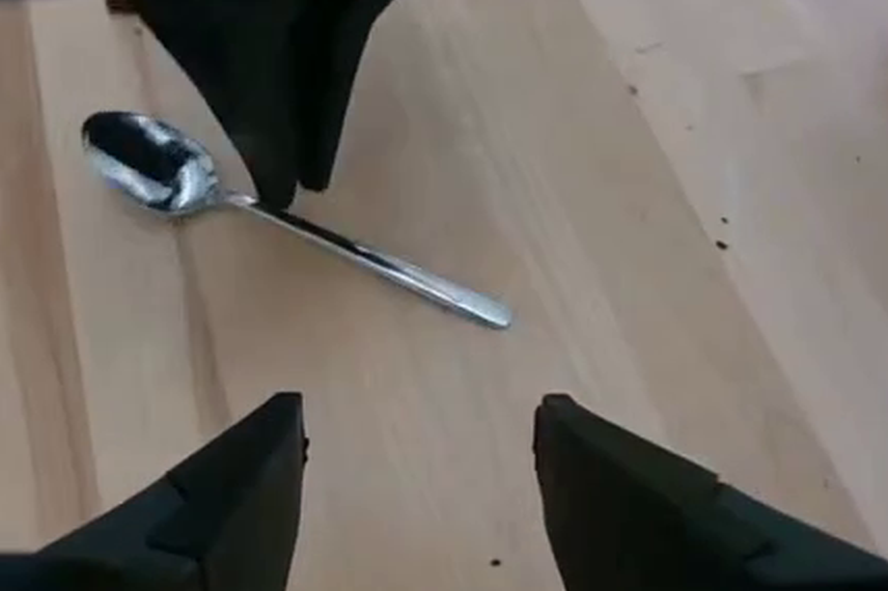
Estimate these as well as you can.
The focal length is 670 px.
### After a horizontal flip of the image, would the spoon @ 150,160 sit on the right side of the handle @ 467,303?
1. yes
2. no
1

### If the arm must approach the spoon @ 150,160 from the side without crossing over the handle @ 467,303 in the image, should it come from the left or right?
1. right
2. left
2

